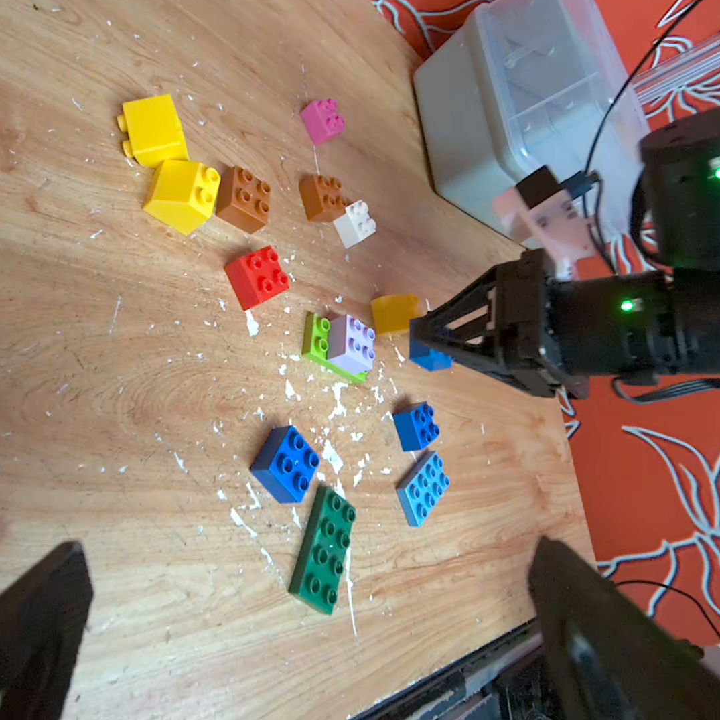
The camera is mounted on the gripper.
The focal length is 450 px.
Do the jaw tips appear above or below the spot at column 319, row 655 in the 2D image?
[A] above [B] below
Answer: A
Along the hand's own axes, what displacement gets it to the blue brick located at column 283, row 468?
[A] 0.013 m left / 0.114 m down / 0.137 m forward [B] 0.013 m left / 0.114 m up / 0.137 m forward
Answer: A
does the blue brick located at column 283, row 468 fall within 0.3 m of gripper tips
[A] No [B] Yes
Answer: B
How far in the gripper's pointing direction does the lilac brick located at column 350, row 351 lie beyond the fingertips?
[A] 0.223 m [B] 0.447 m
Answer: A
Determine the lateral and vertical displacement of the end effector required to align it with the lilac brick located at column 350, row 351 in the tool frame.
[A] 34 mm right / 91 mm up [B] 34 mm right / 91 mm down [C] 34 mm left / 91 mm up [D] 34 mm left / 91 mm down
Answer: B
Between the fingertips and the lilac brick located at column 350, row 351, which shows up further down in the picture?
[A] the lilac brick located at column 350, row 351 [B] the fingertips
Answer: B
